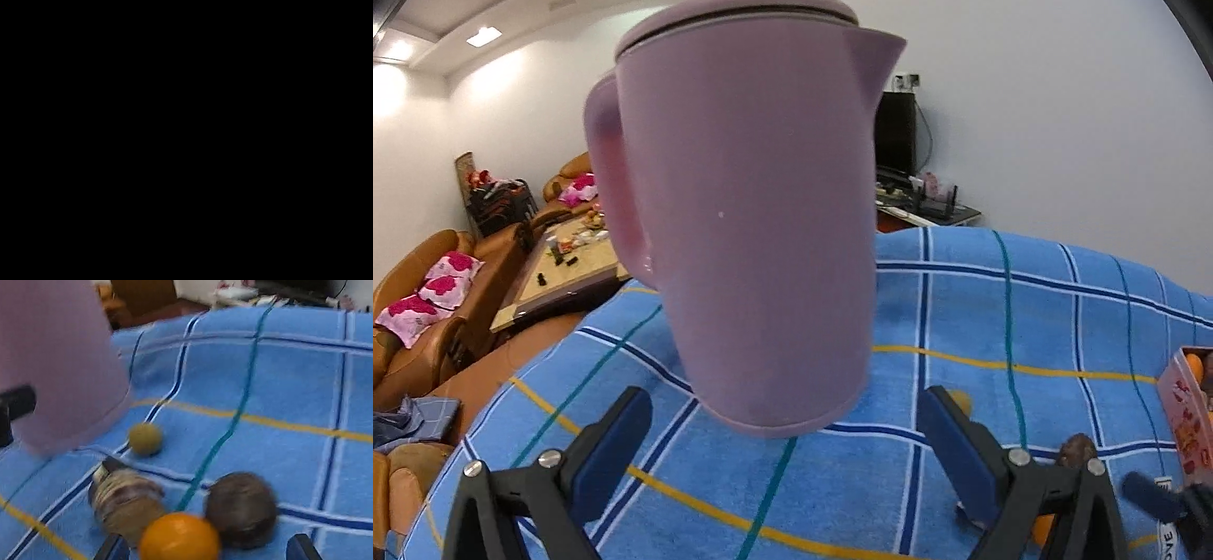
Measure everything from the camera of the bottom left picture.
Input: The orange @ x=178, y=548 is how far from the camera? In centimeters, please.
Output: It's roughly 12.7 centimeters from the lens.
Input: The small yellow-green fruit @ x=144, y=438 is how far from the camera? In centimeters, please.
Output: It's roughly 21.7 centimeters from the lens.
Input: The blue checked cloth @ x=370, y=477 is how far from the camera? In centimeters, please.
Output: It's roughly 16.9 centimeters from the lens.
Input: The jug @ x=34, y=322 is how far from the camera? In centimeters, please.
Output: It's roughly 18.4 centimeters from the lens.
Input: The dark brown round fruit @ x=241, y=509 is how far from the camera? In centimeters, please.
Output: It's roughly 14.6 centimeters from the lens.
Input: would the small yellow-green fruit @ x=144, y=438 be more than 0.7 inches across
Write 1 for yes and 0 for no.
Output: 1
